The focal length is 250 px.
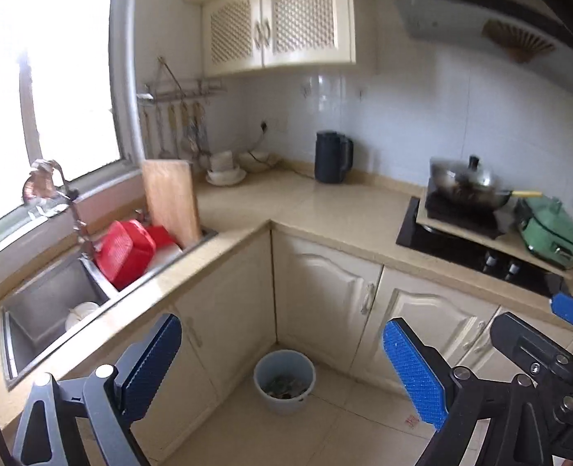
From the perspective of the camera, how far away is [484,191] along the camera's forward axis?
0.591 metres

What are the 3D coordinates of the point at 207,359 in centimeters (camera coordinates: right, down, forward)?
(-28.2, 45.3, 80.8)

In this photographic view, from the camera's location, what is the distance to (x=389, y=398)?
0.983 metres

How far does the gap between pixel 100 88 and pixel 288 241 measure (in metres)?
1.098

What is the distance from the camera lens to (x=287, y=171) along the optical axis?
1383 millimetres

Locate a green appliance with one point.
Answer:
[549,232]

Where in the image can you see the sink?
[51,308]

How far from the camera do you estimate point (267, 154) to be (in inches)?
56.51

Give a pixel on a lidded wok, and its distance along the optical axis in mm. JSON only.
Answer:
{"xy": [465, 184], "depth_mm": 621}

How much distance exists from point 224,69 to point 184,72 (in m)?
0.218

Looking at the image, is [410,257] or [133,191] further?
[133,191]

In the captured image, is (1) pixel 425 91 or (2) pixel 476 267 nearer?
(2) pixel 476 267

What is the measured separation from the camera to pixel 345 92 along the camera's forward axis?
1.074m

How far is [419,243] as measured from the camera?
29.15 inches

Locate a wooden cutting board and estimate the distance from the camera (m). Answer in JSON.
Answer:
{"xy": [172, 201], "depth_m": 0.819}

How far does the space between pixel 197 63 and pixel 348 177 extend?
0.984 metres

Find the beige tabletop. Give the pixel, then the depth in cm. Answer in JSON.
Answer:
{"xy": [321, 209], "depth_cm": 98.4}

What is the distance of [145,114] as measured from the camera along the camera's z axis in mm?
911

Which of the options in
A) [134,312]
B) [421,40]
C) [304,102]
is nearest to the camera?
[134,312]

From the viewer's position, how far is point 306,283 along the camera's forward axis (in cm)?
94.3

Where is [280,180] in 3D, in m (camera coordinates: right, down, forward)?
(-0.028, -0.267, 1.273)

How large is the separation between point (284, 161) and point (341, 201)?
0.517 meters

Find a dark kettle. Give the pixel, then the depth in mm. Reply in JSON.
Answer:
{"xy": [332, 163], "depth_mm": 1129}
